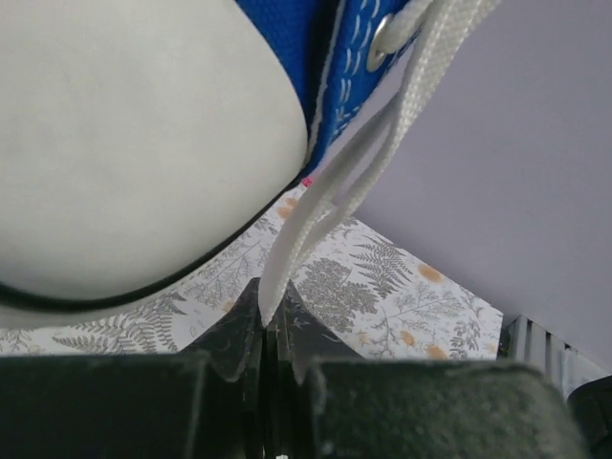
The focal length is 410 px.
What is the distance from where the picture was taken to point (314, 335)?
8.9 cm

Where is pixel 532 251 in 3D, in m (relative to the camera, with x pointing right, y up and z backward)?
(0.335, -0.032, -0.631)

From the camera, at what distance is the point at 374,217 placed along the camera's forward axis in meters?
0.726

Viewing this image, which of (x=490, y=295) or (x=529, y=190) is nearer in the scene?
(x=529, y=190)

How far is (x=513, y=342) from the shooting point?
0.598m

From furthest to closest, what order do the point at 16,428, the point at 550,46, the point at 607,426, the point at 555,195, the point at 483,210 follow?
1. the point at 483,210
2. the point at 555,195
3. the point at 550,46
4. the point at 607,426
5. the point at 16,428

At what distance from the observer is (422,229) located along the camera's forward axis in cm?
69.6

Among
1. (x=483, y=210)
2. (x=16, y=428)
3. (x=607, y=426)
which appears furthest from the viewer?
(x=483, y=210)

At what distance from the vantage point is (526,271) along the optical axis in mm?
644

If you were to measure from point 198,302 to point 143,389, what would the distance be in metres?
0.411

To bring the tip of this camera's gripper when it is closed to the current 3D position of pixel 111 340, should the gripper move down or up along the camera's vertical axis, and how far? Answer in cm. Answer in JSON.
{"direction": "down", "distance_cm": 7.8}

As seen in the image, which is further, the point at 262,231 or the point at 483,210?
the point at 483,210

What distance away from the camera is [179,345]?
0.373 metres

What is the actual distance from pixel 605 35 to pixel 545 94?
83mm

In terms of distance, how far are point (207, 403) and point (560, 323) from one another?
2.414 feet

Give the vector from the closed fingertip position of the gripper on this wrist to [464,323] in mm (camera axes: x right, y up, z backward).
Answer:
(232, -111, -437)

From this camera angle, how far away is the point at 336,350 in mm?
81

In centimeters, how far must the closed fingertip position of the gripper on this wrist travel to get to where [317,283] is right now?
38.5

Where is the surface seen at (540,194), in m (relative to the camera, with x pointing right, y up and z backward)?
(0.332, 0.049, -0.604)

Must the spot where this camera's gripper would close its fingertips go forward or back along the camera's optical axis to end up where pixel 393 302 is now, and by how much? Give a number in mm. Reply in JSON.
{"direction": "forward", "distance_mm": 412}

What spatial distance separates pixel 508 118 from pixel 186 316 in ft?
1.657

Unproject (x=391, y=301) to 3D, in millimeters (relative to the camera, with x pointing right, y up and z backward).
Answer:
(114, -97, -560)

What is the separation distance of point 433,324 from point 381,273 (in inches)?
3.89

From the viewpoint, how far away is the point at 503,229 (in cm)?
64.0

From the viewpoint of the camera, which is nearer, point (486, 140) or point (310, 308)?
point (310, 308)

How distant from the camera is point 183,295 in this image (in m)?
0.423

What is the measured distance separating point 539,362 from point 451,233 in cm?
21.9
